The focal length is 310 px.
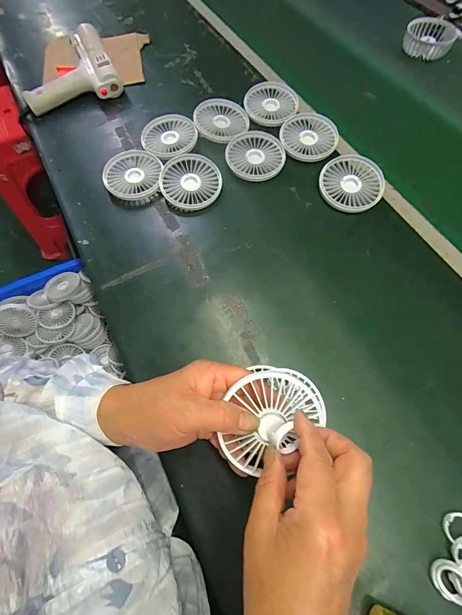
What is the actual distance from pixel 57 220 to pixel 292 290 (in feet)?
3.492

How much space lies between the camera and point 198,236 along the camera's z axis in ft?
1.427

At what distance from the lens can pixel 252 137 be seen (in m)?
0.485

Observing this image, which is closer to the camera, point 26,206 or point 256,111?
point 256,111

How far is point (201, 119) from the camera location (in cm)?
50.8

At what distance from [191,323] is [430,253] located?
12.61 inches

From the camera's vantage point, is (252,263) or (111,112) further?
(111,112)

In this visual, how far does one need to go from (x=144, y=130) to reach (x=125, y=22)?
36.0 centimetres

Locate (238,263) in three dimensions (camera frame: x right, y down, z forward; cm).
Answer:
(1.0, -5.9, 41.3)

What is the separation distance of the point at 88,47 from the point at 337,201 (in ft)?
1.742

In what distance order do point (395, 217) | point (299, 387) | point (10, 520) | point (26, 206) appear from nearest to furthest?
point (10, 520) < point (299, 387) < point (395, 217) < point (26, 206)

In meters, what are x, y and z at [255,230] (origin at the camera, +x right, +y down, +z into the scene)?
(0.034, -0.107, 0.428)

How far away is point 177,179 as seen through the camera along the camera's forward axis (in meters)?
0.464

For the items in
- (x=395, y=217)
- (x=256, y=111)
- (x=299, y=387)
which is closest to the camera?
(x=299, y=387)

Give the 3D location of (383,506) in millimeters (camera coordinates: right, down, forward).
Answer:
(145, 189, 294)

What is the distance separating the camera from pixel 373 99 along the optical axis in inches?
21.70

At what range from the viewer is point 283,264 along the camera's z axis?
404 millimetres

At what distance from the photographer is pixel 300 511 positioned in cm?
18.3

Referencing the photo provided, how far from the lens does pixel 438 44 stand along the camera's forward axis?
57.2cm

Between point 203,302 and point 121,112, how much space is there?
0.412 metres

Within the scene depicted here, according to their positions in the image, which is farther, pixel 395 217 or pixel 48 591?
pixel 395 217

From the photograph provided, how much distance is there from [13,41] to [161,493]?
0.859m

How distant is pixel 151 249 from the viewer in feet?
1.396
